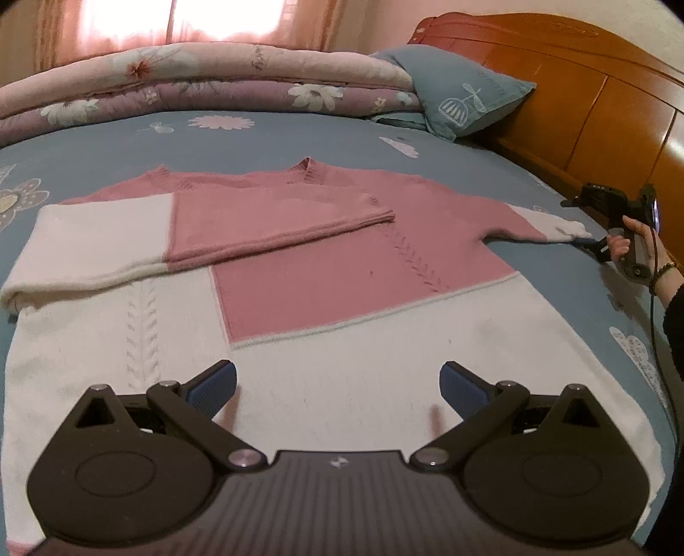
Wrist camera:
Work out how far pixel (384, 25) is from the camera's viewpoint. [cm] Reply in plain English.

I'd estimate 160.7 cm.

How far is pixel (417, 307) from pixel (565, 127), in cm? Reply in plain English.

Roughly 93.4 cm.

How far is it from pixel (236, 241) over to pixel (286, 139), in cm? Reply in plain English.

Just about 38.4 cm.

